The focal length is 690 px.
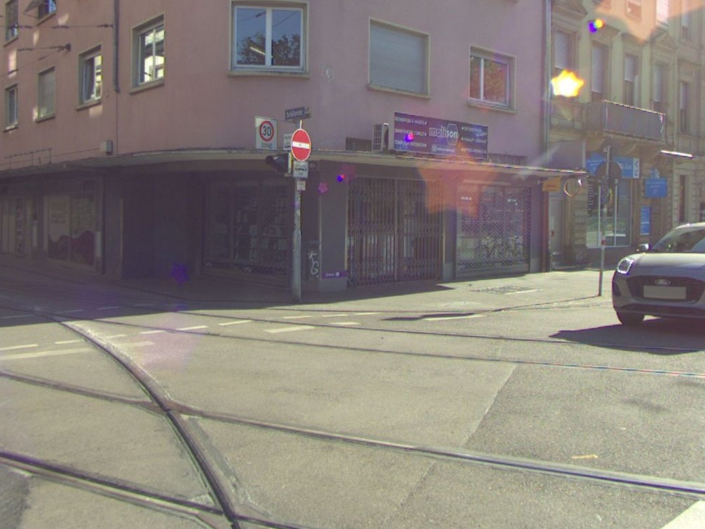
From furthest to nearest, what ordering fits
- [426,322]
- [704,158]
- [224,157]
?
1. [704,158]
2. [224,157]
3. [426,322]

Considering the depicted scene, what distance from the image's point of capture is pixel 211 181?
18.2m

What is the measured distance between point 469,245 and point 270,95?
10.3 m

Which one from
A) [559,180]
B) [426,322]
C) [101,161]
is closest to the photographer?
[426,322]

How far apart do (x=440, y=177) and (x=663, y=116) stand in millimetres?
11806

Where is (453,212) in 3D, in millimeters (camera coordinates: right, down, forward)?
(2568, -1322, 18437)

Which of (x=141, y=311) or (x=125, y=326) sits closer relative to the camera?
(x=125, y=326)

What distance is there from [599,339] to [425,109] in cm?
792

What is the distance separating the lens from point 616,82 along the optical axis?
24539 millimetres

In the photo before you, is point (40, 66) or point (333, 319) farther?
point (40, 66)

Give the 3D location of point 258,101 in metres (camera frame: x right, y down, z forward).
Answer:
(-2.00, -3.33, 14.35)

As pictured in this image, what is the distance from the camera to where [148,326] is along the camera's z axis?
876 cm

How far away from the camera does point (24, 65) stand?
22354mm

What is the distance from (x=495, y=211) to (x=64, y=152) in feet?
41.8

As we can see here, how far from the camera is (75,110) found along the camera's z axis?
749 inches

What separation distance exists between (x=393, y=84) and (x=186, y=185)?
608cm

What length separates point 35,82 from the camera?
70.9 ft

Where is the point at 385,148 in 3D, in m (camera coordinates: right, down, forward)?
(0.65, -2.31, 14.36)

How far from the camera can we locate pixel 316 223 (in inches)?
601

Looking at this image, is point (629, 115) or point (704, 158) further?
point (704, 158)

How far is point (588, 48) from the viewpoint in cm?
2311

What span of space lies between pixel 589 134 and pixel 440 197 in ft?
17.5

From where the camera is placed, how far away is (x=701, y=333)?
9.25m
